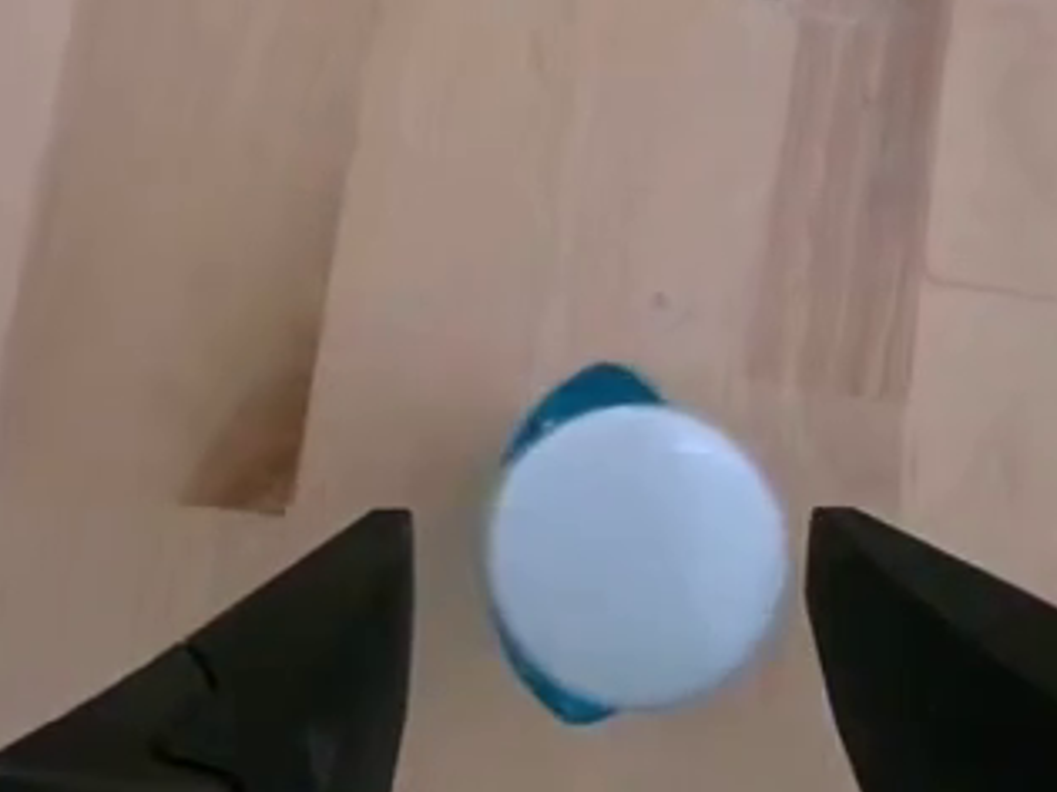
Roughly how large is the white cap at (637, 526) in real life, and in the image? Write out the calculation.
Physical size ≈ 2.2 cm
Edge pixels: (637, 407), (637, 706)
Size in pixels = 706 - 407 = 299 px
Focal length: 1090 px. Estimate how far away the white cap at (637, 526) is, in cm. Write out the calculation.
Distance from the camera = focal length · physical size / size in pixels = 1090 · 2.2 / 299 = 8.0 cm
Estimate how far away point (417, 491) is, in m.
0.174
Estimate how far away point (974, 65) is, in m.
0.186
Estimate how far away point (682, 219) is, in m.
0.181
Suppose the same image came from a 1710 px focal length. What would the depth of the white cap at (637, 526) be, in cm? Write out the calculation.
Distance from the camera = focal length · physical size / size in pixels = 1710 · 2.2 / 299 = 12.6 cm
